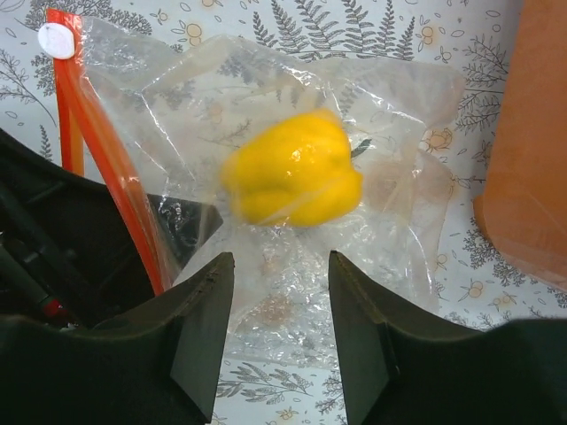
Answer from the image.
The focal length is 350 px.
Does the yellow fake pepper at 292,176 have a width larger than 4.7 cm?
Yes.

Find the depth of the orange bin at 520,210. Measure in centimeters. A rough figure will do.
22 cm.

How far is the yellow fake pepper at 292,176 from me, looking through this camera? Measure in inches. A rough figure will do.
Around 8 in.

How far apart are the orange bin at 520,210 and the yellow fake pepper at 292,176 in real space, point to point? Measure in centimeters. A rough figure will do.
Roughly 15 cm in a straight line.

